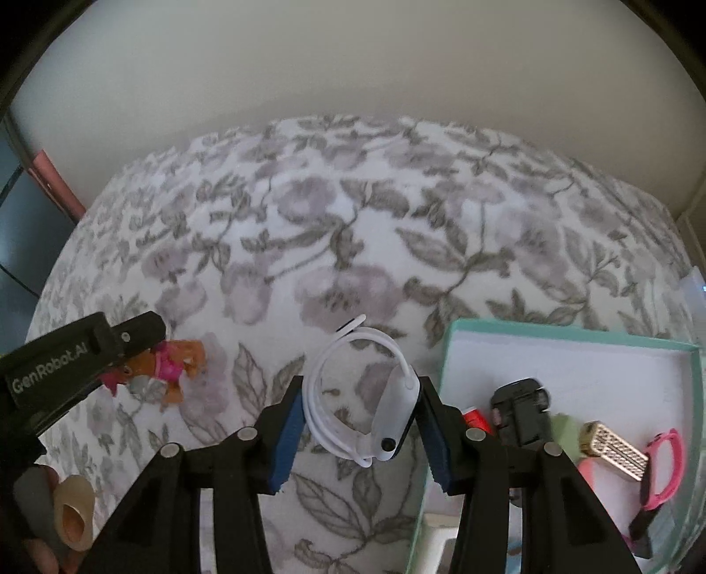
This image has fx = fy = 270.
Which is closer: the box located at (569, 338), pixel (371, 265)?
Between the box located at (569, 338) and pixel (371, 265), the lens is nearest to the box located at (569, 338).
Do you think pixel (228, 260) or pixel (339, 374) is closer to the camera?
Of pixel (228, 260) and pixel (339, 374), the lower depth value goes to pixel (339, 374).
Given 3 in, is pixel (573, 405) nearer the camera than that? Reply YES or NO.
NO.
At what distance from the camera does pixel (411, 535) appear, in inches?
The estimated depth of pixel (411, 535) from the camera is 4.8 in.
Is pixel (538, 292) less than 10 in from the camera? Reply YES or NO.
YES.
